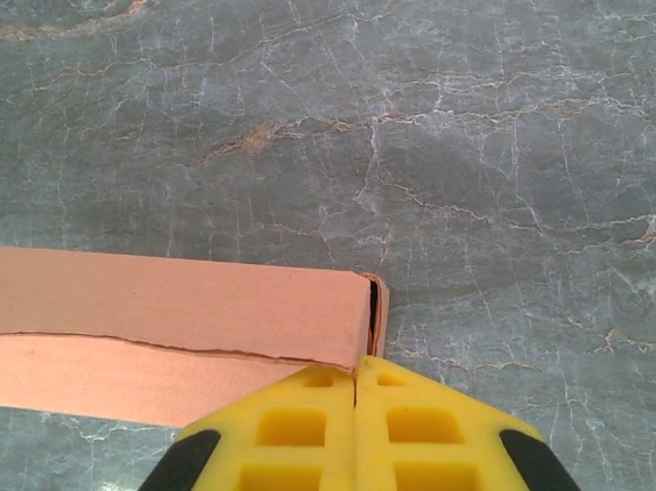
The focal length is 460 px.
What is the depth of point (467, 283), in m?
0.212
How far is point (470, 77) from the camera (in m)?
0.235
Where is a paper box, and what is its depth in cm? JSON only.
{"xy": [132, 339], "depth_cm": 10.0}
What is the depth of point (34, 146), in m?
0.247
